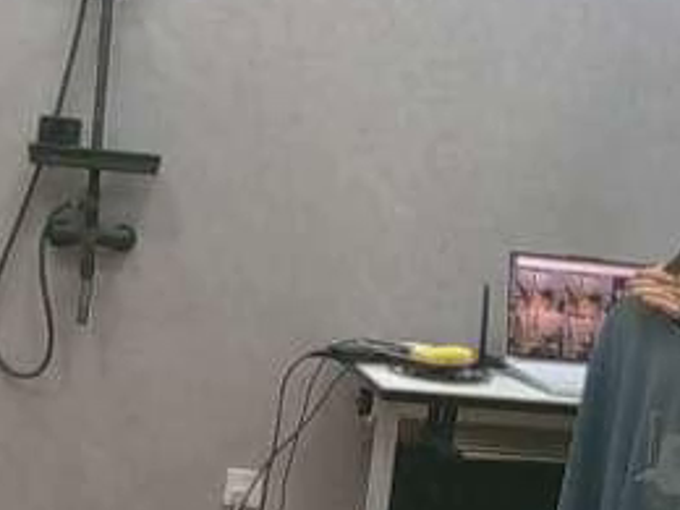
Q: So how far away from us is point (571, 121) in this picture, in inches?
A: 95.7 in
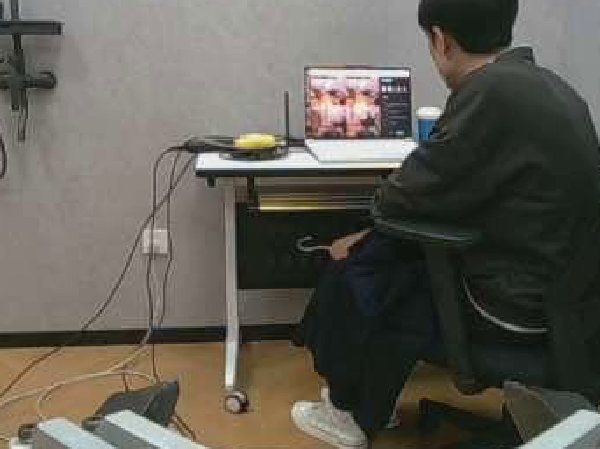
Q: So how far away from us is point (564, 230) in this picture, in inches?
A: 53.6 in
